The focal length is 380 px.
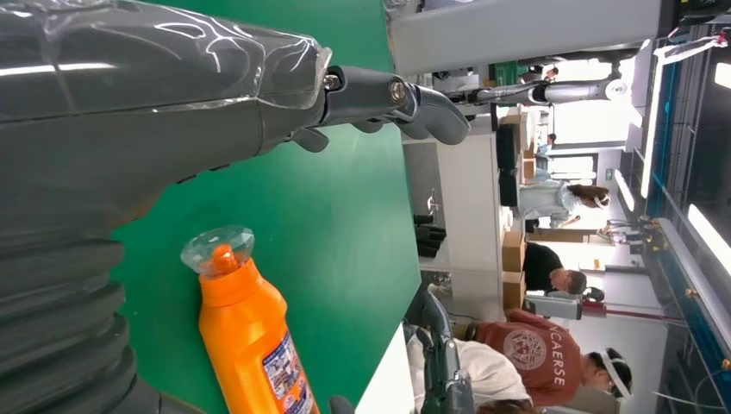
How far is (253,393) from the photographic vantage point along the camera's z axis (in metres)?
0.326

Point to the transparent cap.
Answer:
(216, 250)

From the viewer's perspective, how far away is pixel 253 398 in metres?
0.327
